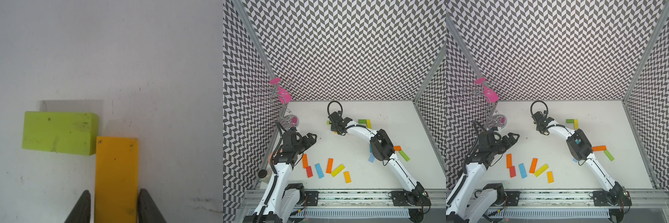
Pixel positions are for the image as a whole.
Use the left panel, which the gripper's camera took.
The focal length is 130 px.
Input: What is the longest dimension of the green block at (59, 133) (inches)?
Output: That's around 2.3 in.
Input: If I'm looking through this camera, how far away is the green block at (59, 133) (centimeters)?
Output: I'd say 9.5 cm.
